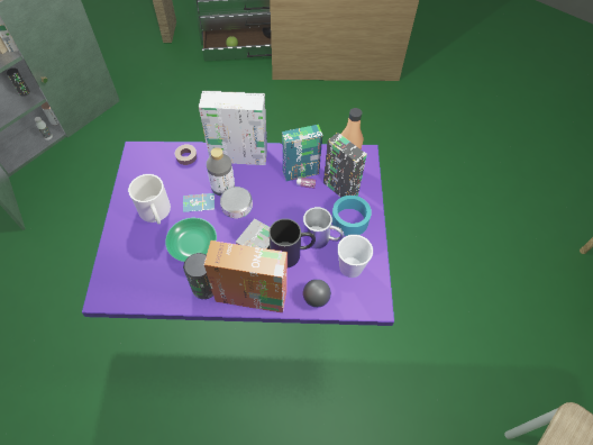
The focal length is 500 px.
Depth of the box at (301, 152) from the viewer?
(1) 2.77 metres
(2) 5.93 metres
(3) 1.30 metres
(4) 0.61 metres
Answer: (3)
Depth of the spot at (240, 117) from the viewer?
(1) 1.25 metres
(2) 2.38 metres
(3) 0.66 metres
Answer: (1)
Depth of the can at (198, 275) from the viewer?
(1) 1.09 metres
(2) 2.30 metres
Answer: (1)
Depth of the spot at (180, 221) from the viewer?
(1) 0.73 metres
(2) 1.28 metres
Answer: (2)
